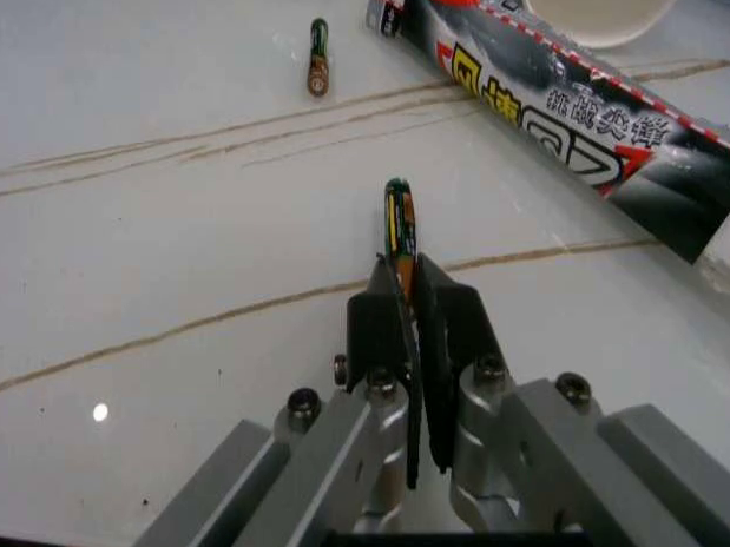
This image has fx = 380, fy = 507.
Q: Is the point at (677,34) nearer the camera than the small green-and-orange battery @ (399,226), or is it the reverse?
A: small green-and-orange battery @ (399,226)
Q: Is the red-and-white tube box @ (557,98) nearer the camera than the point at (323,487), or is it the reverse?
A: point at (323,487)
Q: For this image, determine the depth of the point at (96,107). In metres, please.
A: 0.178
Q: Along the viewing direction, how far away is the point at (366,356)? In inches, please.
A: 3.7
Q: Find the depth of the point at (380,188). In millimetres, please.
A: 157
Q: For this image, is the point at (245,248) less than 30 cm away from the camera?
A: yes
